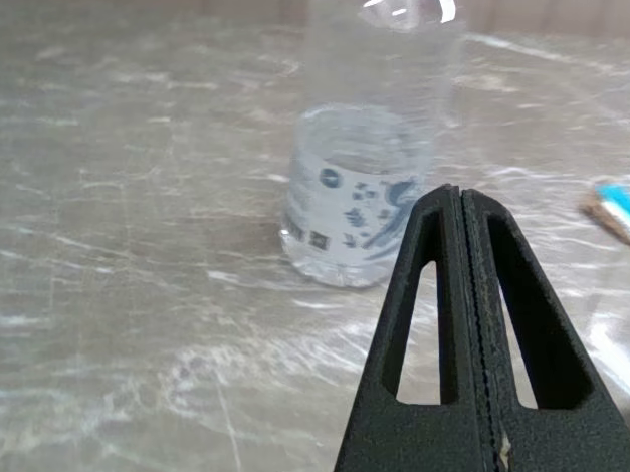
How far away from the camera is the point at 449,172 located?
1.543 feet

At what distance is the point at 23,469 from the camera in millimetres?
256

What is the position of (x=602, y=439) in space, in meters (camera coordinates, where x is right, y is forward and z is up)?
(0.035, 0.076, -0.025)

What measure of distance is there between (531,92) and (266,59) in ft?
0.837

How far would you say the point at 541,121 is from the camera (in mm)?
569

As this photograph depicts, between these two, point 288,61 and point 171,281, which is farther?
point 288,61

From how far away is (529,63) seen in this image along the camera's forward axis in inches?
27.15

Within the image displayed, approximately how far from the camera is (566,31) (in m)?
0.791

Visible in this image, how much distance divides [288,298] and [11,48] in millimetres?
344

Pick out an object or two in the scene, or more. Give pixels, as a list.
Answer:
- clear water bottle (367, 109)

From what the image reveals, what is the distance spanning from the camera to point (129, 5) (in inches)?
24.66

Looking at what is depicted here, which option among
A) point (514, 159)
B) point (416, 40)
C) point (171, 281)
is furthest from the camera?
point (514, 159)

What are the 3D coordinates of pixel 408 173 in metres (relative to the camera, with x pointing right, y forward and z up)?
(0.044, 0.304, 0.030)

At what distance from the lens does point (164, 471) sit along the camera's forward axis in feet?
0.851

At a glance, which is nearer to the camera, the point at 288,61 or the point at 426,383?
the point at 426,383

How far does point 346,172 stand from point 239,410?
4.49 inches

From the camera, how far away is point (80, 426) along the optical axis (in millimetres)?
273

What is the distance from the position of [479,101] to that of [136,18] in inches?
12.63
